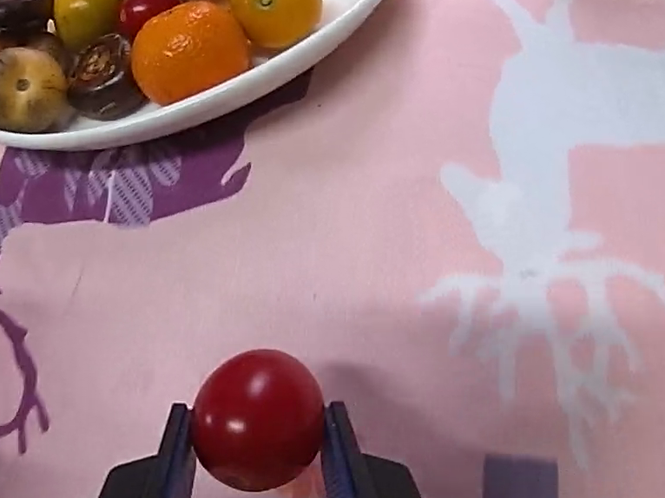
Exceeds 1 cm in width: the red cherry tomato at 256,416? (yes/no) yes
